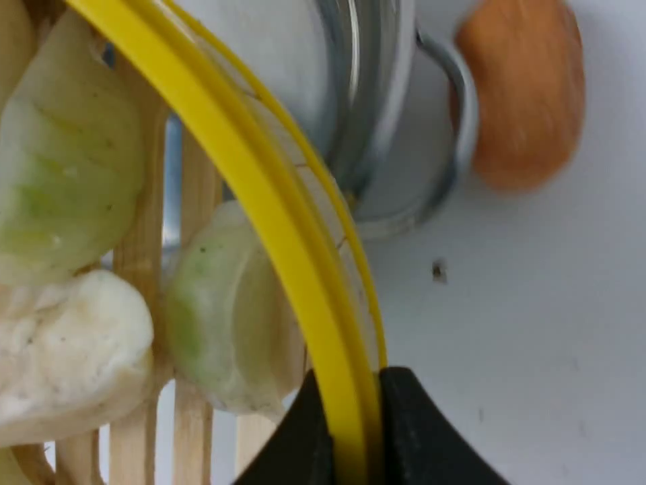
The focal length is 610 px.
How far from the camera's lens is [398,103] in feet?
0.870

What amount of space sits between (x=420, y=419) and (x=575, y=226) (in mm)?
256

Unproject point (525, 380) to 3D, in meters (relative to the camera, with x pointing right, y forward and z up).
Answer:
(0.105, 0.316, -0.072)

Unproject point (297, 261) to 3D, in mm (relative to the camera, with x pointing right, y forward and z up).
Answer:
(-3, 80, -3)

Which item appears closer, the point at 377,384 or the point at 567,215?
the point at 377,384

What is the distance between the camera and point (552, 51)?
0.877ft

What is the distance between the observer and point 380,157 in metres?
0.267

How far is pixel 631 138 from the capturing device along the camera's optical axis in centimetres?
31.6

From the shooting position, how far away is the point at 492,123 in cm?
26.8

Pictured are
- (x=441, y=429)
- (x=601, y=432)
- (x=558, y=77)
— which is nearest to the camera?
(x=441, y=429)

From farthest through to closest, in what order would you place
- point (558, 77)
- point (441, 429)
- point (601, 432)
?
point (601, 432)
point (558, 77)
point (441, 429)

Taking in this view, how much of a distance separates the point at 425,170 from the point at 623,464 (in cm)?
18.1

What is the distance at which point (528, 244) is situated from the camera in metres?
0.321

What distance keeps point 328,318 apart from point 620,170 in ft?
0.934

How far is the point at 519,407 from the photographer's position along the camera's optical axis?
31.5 centimetres

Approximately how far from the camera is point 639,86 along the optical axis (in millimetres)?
318

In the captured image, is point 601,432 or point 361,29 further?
point 601,432

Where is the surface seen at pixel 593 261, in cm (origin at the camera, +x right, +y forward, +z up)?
(14.1, 31.5, -1.0)

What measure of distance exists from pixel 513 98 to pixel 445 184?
0.050 m

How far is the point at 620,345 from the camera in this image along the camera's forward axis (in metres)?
0.309

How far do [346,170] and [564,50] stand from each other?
4.31 inches

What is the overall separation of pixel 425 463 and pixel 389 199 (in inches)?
10.29
